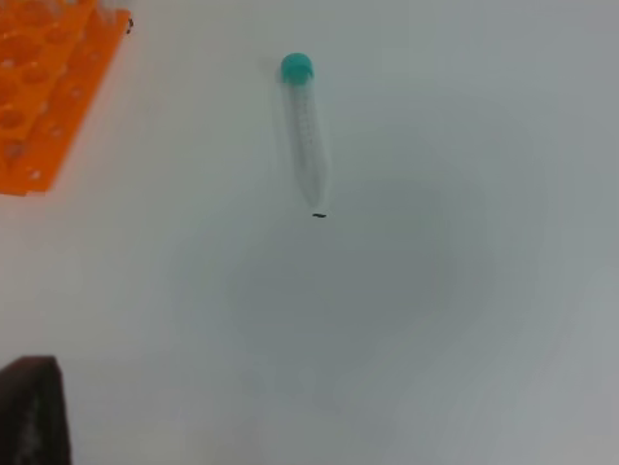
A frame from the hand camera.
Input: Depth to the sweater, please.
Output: not in this picture
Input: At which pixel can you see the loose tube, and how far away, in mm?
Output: (306,137), 517 mm
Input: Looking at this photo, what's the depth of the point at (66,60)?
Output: 481 mm
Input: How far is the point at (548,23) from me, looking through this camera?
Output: 589 mm
